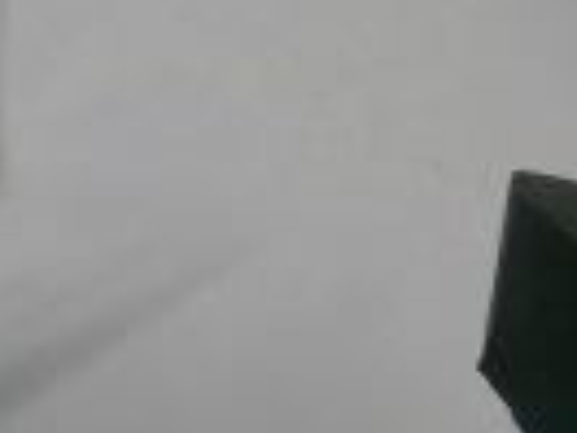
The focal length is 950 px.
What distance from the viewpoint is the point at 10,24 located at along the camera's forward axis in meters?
0.202

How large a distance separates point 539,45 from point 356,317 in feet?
0.339

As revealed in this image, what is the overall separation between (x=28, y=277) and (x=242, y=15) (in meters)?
0.090

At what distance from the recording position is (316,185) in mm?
196

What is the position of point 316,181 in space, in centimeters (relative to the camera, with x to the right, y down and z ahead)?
(0.5, -0.7, 19.7)

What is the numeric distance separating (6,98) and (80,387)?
0.067 metres

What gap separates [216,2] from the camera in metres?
0.224

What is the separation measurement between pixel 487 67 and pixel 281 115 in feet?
0.189

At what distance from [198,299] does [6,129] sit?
52 mm

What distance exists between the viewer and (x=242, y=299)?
6.83 inches

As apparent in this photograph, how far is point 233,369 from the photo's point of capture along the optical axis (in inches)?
6.44

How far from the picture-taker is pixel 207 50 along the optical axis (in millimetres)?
213

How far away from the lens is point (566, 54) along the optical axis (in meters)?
0.247

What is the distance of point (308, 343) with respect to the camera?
171 millimetres

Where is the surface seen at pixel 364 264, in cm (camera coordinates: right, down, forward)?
(1.4, 1.0, 18.7)

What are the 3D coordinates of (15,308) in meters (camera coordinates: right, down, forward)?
(-0.047, 0.016, 0.159)

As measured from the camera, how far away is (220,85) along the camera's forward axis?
0.207 metres

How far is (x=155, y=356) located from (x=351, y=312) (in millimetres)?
39
